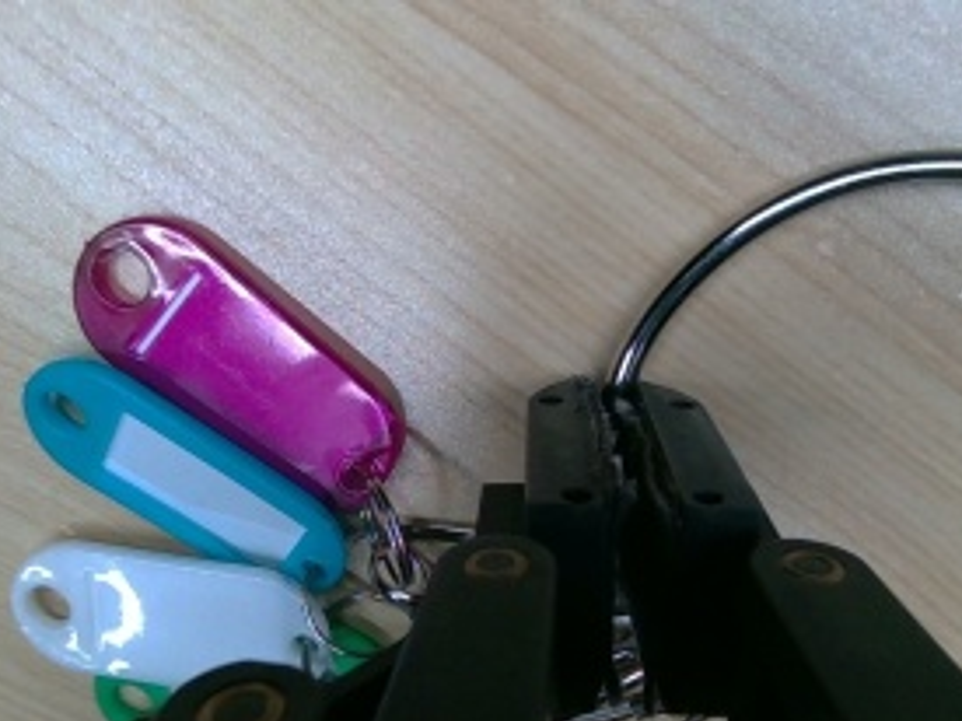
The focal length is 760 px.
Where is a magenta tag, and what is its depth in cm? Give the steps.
Pixel: (194, 323)
Endpoints: (85, 249), (397, 450)
Span in the image = √((397 - 85)² + (450 - 249)²) = 371 px
True span ≈ 4.7 cm
Depth = focal length × true span / span in the image = 760 × 4.7 / 371 = 9.6 cm
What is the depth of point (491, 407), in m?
0.104
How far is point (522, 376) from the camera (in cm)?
10.3
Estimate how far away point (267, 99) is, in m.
0.091
